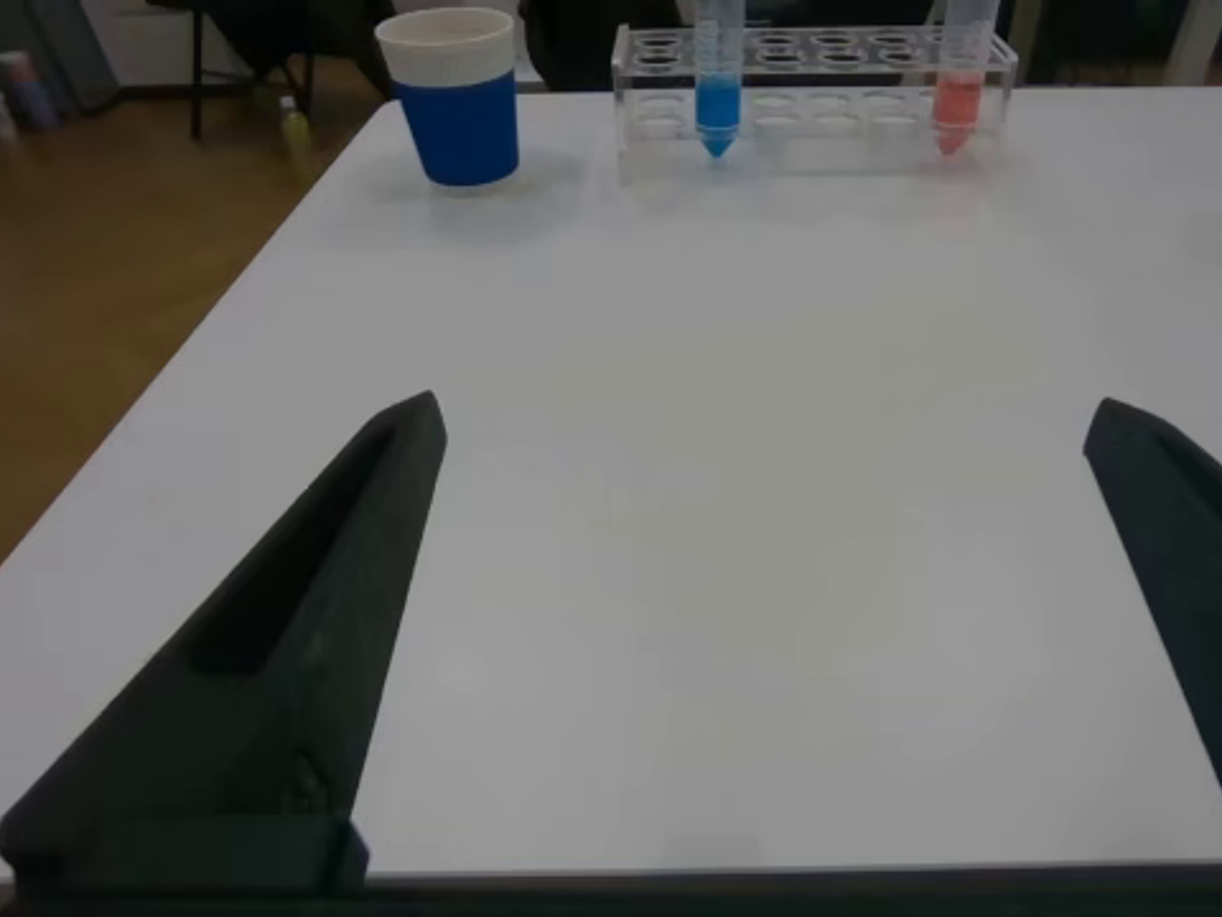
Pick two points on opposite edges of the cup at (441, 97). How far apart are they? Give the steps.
Actual size ≈ 6.4 cm
Endpoints: (400, 99), (514, 96)
Size in the image = √((514 − 400)² + (99 − 96)²) = 114 px
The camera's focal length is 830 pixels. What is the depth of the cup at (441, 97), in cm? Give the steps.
Distance = focal length × actual size ÷ size in the image = 830 × 6.4 ÷ 114 = 46.6 cm
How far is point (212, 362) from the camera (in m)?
0.379
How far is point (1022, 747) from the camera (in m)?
0.232
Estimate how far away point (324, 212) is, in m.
0.490
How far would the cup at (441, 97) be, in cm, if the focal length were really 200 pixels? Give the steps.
Distance = focal length × actual size ÷ size in the image = 200 × 6.4 ÷ 114 = 11.2 cm
